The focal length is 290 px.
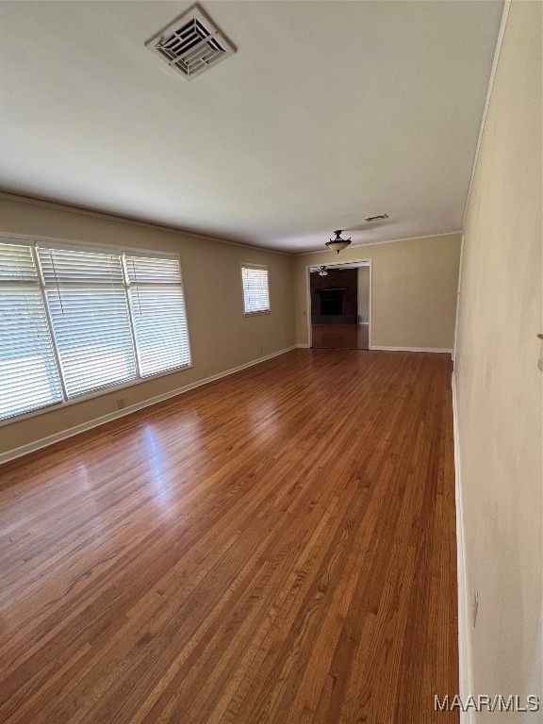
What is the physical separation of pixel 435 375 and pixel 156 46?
203 inches

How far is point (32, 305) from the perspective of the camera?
3006mm

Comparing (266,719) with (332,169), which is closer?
(266,719)

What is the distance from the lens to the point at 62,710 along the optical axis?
1.08 meters

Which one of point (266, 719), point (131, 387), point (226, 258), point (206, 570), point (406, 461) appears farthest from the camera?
point (226, 258)

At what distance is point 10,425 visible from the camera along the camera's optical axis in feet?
9.59

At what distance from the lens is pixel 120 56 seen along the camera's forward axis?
1.31 m

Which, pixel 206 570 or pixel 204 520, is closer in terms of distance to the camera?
pixel 206 570

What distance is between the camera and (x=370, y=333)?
7031mm

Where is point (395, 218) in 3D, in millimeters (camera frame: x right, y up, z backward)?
(1898, 2202, -4406)

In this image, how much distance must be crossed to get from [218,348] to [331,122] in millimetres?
4177

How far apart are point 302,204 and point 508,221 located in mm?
2997

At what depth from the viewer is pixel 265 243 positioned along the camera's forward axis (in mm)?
6047

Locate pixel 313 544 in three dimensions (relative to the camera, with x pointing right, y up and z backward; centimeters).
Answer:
(25, -110, -173)

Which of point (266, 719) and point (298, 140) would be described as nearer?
point (266, 719)

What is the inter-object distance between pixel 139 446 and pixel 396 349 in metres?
5.94

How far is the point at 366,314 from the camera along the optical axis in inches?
475

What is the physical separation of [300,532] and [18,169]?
11.4ft

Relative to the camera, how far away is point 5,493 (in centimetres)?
242

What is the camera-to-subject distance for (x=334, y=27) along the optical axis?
1214 mm

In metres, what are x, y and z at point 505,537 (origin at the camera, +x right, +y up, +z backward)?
(0.59, -0.44, -0.72)

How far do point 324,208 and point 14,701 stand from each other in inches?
180

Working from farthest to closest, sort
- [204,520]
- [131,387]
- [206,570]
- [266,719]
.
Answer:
[131,387], [204,520], [206,570], [266,719]
